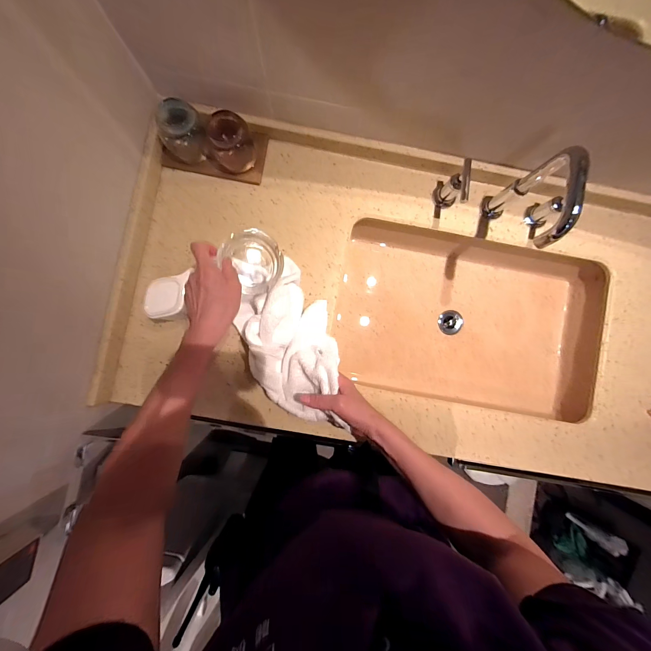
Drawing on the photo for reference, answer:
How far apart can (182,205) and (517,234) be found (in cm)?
70.5

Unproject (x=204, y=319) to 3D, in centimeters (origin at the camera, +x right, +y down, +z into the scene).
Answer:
(-16.7, -0.9, 39.5)

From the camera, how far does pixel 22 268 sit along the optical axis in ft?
1.308

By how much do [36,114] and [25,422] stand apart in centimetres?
43.0

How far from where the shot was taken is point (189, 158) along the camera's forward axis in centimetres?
56.9

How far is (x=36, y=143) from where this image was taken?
37.7 cm

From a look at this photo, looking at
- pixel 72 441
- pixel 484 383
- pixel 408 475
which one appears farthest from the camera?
pixel 484 383

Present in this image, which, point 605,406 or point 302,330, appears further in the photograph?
point 605,406

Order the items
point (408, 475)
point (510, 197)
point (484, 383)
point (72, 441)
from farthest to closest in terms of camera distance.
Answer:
point (484, 383), point (510, 197), point (72, 441), point (408, 475)

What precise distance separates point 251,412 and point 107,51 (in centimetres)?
62.0

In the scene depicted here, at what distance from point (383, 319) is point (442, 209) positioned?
10.71 inches

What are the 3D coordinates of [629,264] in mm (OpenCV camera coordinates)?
(662, -132, 621)

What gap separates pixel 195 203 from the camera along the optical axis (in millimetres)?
582

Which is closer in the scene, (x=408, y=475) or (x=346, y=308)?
(x=408, y=475)

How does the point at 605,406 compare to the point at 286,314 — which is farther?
the point at 605,406

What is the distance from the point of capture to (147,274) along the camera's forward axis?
1.863 ft

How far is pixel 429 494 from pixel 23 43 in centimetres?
75.7

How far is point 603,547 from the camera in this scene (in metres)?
1.353

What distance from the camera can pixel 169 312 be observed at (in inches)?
19.25

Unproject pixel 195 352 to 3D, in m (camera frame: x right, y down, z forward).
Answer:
(-0.173, 0.036, 0.377)

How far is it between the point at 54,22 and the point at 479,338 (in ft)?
2.953

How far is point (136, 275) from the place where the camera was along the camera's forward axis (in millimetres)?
565

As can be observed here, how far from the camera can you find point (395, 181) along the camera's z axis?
1.977 ft
